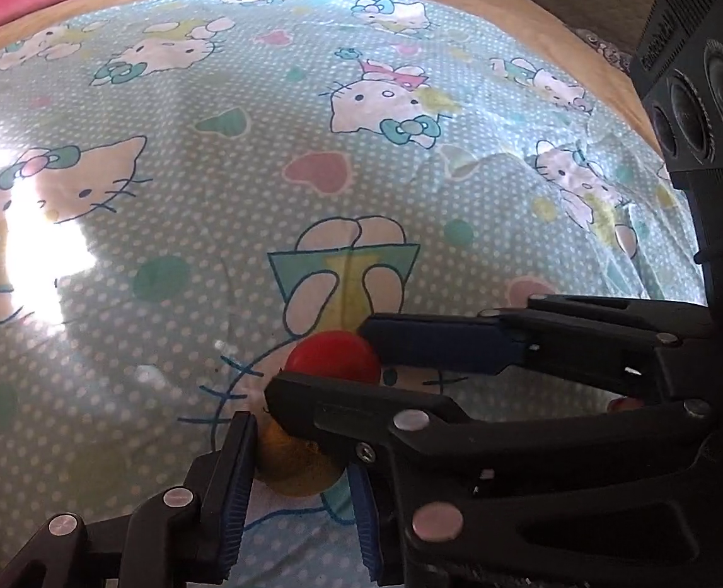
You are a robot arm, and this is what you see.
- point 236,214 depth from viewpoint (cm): 15.7
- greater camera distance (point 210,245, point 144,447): point 210,245
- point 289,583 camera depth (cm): 9.2
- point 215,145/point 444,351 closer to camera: point 444,351
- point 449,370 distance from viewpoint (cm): 13.1
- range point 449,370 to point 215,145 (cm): 15.3
